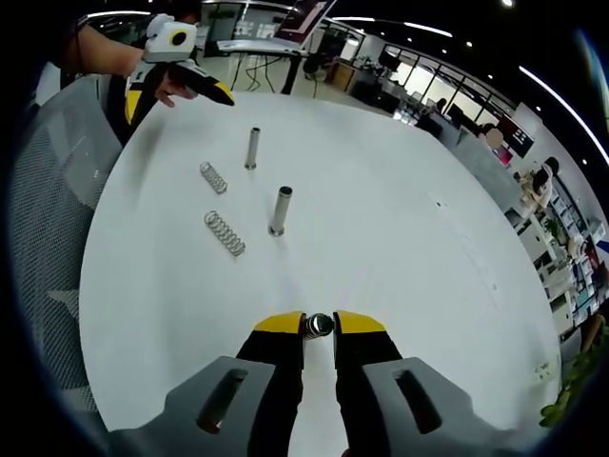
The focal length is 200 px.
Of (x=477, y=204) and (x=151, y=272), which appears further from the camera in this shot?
(x=477, y=204)

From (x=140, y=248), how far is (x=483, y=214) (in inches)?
31.09

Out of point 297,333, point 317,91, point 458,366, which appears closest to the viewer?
point 297,333

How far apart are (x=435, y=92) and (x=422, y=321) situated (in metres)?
6.020

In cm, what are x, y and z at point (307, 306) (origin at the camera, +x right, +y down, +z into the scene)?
(-0.5, 7.0, 16.7)

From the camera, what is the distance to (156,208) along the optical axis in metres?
0.176

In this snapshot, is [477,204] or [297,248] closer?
[297,248]

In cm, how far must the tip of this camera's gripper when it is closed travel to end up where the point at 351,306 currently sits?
6.4

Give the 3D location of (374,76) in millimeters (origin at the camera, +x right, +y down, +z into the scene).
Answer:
(1485, -3620, 3744)

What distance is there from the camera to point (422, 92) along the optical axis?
4.008m

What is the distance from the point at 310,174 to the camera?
0.290m

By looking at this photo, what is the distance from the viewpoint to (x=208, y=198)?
0.207 meters

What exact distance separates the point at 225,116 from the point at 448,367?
552mm

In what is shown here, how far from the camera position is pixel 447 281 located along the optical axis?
0.780 ft

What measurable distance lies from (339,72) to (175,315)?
18.134ft

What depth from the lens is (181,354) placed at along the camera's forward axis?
0.106 metres

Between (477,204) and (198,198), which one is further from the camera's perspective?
(477,204)

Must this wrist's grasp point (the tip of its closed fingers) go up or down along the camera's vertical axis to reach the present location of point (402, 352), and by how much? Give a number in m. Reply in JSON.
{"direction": "down", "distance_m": 0.065}

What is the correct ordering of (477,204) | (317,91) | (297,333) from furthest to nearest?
1. (317,91)
2. (477,204)
3. (297,333)

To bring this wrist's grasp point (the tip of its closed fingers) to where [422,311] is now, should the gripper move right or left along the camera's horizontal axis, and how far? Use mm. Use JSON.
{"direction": "right", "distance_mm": 124}

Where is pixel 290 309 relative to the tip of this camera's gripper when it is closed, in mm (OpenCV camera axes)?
(-23, 10, 35)

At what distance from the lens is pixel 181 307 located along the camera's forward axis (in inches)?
5.10

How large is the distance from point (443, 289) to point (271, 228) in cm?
23.9

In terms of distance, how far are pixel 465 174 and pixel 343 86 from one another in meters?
4.723

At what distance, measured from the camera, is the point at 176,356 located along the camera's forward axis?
0.103m

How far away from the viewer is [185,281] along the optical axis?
0.474ft

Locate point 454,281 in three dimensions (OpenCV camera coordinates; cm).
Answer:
(21.3, 8.3, 24.2)
